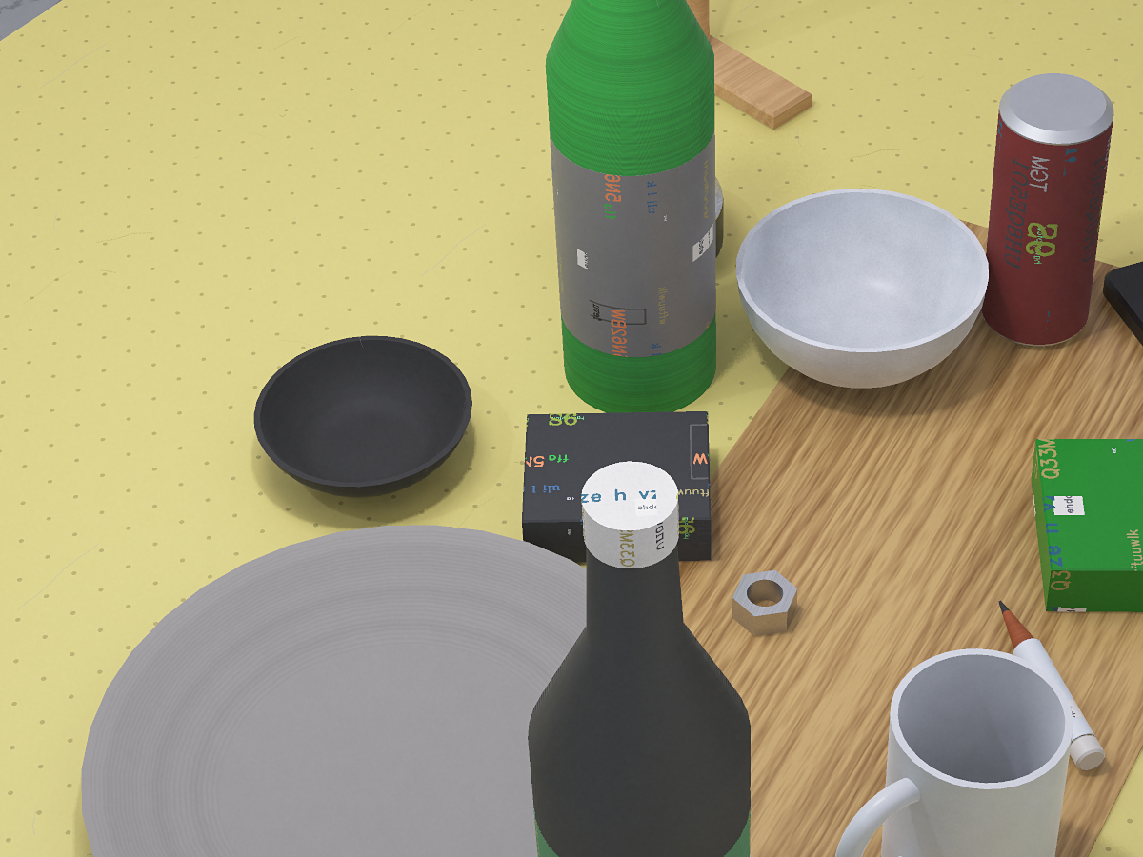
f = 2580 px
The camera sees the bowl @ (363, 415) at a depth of 1.26 metres.
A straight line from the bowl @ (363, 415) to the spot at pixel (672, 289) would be 0.17 metres long.
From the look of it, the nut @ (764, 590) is 1.16 metres from the camera.
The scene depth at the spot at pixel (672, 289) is 1.21 metres.
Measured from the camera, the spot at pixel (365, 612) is 1.16 metres away.
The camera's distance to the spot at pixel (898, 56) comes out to 1.46 metres.
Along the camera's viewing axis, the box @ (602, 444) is 1.20 metres out.
